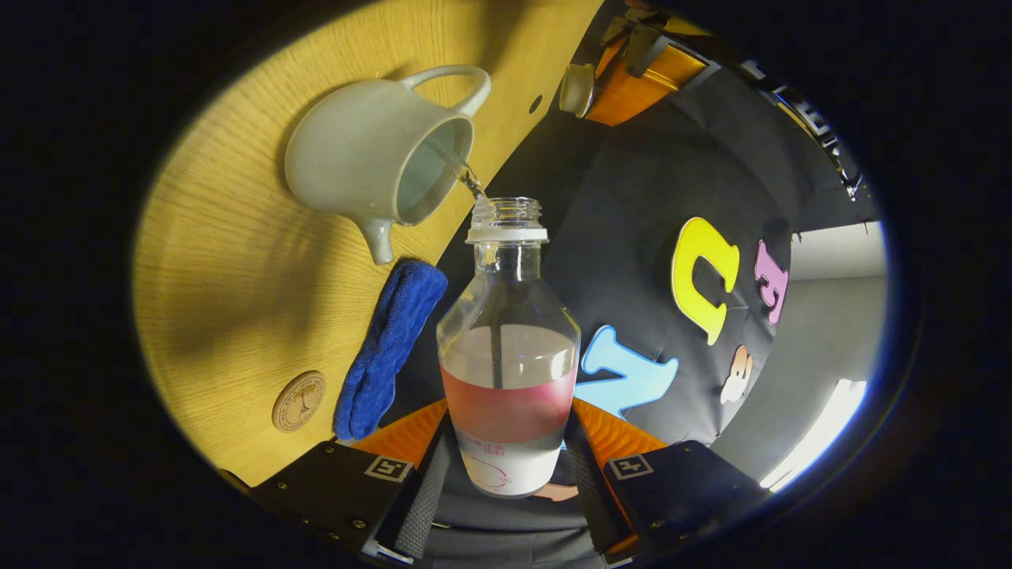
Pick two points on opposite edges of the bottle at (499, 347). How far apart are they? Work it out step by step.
Actual span ≈ 5.0 cm
Opposite edges: (438, 347), (578, 347)
Span in the image = 578 − 438 = 140 px
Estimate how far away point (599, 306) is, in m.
0.480
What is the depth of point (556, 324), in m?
0.086
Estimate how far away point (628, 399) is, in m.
0.497
